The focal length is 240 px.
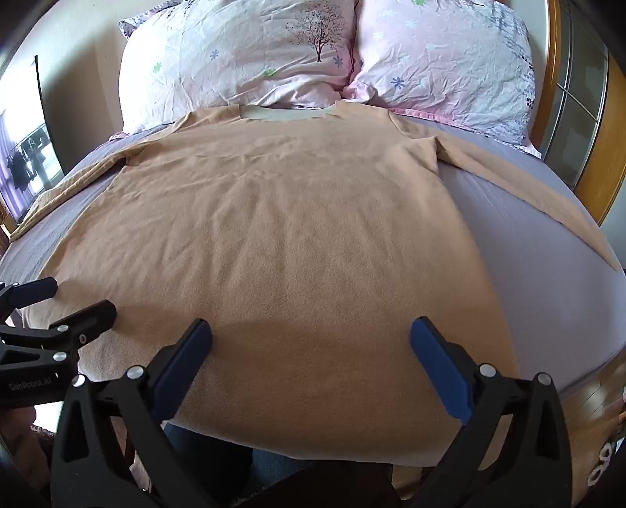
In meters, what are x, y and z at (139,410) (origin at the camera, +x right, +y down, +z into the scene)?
(-0.050, 0.045, 0.045)

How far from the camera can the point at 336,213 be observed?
17.5 centimetres

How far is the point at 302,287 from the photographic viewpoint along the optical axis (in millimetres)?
133

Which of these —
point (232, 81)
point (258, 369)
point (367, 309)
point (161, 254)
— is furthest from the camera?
point (232, 81)

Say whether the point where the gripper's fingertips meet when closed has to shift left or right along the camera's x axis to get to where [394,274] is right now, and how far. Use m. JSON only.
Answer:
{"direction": "right", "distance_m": 0.048}

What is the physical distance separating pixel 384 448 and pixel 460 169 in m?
0.299

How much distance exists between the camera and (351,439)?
3.12 inches

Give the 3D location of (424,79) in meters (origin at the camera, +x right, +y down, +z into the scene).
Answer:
(0.209, -0.330, 0.322)

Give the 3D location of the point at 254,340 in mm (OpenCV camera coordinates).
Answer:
(-28, 42, 112)

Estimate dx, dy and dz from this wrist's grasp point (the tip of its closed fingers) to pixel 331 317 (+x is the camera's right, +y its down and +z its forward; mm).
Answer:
(9, -5, -9)

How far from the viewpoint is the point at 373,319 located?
119mm

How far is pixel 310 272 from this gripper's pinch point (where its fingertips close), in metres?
0.029

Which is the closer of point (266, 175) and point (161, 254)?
point (161, 254)

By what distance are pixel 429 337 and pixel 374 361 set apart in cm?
2.9

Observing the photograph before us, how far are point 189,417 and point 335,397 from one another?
7.0 cm

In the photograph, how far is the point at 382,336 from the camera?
0.368 feet

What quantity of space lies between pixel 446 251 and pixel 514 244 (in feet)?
0.314

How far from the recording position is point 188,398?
0.292ft

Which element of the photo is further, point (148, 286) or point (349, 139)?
point (349, 139)

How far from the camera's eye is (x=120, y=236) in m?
0.165

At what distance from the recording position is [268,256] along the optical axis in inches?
5.83

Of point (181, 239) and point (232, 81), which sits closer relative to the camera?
point (181, 239)

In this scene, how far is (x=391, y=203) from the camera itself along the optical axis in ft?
0.602

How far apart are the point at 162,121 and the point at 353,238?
0.502 meters

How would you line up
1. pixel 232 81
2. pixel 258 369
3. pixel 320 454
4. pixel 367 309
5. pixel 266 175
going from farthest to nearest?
pixel 232 81, pixel 266 175, pixel 367 309, pixel 258 369, pixel 320 454

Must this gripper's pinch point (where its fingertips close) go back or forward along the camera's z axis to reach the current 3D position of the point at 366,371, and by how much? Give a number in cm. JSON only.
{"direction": "back", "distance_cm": 2.8}

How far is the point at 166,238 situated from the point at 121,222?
76 millimetres
